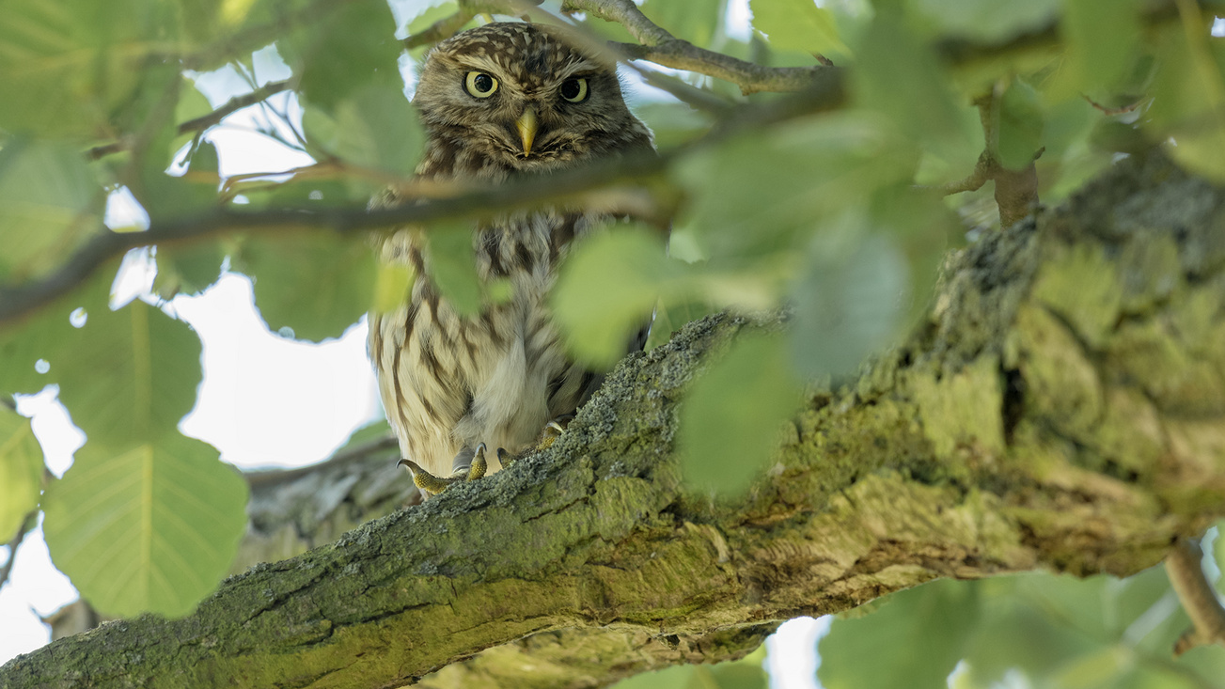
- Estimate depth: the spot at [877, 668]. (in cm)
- 60.2 cm.
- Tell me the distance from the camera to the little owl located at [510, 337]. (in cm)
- 72.9 cm.
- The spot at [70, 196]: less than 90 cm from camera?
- Yep.
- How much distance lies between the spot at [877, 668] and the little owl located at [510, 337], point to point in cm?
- 21.6 cm.
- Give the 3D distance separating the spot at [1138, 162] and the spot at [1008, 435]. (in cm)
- 6.8 cm.
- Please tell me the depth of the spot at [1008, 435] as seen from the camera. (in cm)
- 42.1 cm.
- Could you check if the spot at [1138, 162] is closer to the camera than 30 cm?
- Nope.
